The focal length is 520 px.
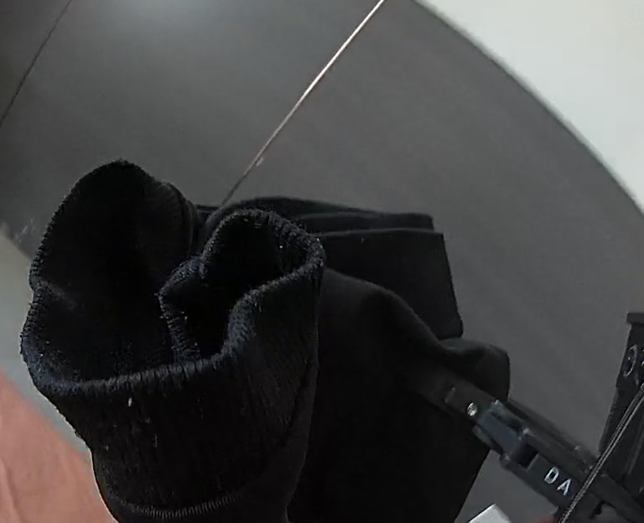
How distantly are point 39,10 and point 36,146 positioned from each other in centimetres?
40.4

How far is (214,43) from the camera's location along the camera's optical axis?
1.12 m

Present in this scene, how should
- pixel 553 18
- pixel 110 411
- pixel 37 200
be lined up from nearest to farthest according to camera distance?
pixel 110 411 → pixel 553 18 → pixel 37 200

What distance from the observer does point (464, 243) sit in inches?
43.88

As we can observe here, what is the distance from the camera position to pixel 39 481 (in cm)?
36.0

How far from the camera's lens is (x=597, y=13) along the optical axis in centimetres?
102.4

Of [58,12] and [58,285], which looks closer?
[58,285]

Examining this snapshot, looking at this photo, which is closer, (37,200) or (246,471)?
(246,471)

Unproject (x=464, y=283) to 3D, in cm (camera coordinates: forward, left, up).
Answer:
(112.6, -31.8, -4.1)

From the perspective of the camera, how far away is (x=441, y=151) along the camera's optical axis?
1.10 meters

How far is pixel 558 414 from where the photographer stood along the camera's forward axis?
1131mm

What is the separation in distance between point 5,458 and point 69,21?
1214 millimetres

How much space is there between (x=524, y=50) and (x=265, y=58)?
0.59 m

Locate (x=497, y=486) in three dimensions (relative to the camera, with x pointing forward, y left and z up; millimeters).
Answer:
(1170, -468, -539)

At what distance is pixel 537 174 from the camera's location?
107.9 cm

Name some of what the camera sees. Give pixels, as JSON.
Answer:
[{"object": "black ribbed sock", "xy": [181, 372]}]

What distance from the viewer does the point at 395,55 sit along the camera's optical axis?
1087 mm

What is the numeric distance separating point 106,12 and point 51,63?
20.7 centimetres
